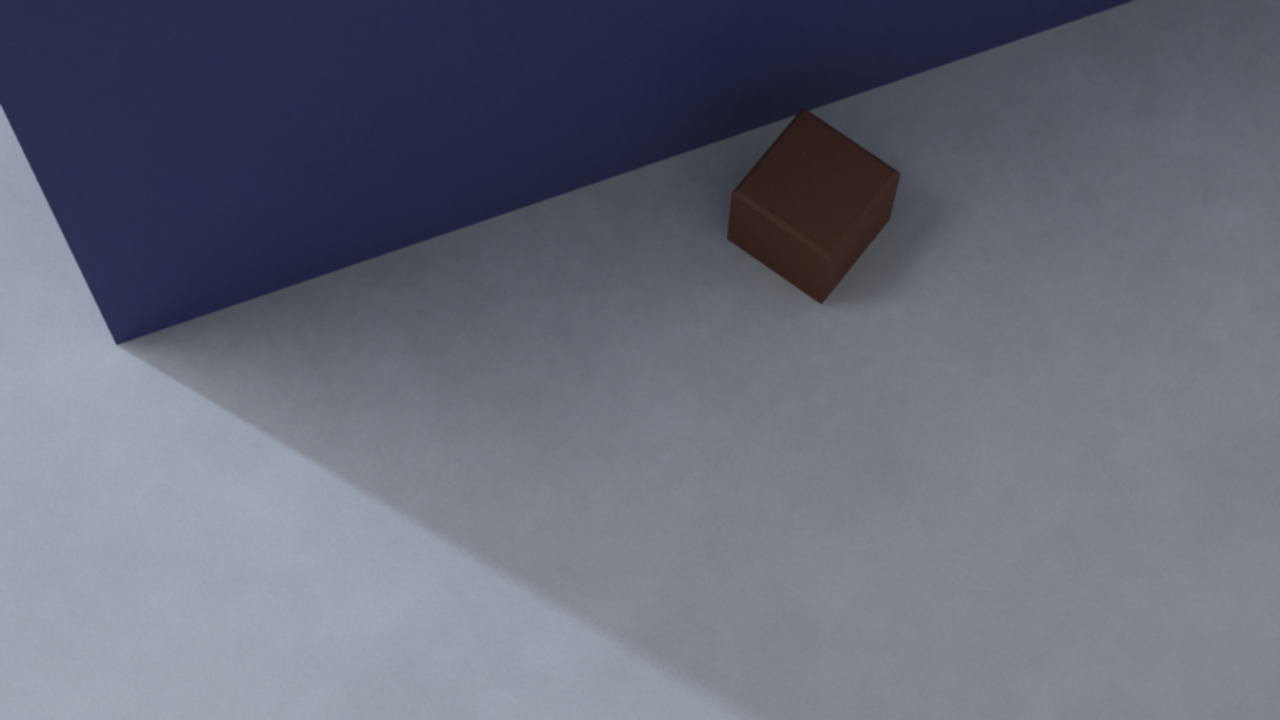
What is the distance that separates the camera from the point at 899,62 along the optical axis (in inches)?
28.88

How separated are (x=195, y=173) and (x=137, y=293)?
0.061 metres

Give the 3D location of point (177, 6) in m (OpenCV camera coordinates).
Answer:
(-0.102, -0.078, 0.568)

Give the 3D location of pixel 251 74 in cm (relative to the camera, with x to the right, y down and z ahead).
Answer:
(-9.1, -6.7, 60.6)

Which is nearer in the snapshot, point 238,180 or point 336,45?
point 336,45

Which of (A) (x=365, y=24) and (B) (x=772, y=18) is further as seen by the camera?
(B) (x=772, y=18)

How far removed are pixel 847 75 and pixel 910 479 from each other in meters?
0.117

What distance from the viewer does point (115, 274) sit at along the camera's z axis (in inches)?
26.52

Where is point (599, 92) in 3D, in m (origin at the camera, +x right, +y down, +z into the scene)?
(-0.011, -0.070, 0.681)

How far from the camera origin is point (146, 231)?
0.658 meters

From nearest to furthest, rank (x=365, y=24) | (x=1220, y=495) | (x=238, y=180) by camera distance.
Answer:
(x=365, y=24) < (x=238, y=180) < (x=1220, y=495)

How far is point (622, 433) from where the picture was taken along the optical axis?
0.704 metres

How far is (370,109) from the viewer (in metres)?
0.643

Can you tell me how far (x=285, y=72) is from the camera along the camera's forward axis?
61.1cm

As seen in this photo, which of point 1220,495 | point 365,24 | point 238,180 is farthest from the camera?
point 1220,495

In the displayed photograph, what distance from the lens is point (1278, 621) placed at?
68.6cm

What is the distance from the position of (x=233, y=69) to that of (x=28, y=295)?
147 mm

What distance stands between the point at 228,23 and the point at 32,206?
16.8cm

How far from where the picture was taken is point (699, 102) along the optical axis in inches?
27.92

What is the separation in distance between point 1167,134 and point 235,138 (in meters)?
0.272

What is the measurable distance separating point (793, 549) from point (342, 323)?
5.49 inches

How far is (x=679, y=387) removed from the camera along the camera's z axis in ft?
2.327
